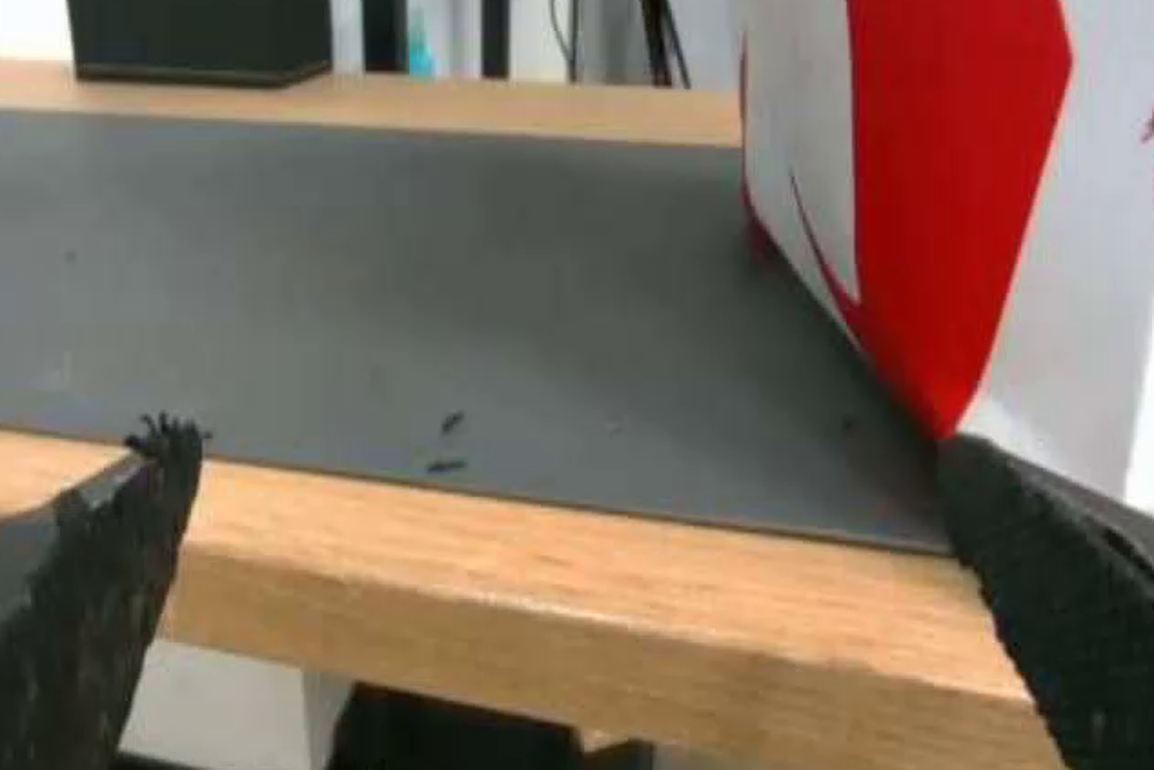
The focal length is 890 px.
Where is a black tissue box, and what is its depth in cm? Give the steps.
Position in the image: (166, 4)
Endpoints: (68, 7), (328, 7)
Span in pixels = 328 - 68 = 260 px
Physical span ≈ 22.7 cm
Distance = focal length * physical span / span in pixels = 890 * 22.7 / 260 = 77.7 cm
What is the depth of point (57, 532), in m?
0.098
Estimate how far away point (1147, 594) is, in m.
0.088
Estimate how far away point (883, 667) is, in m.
0.187
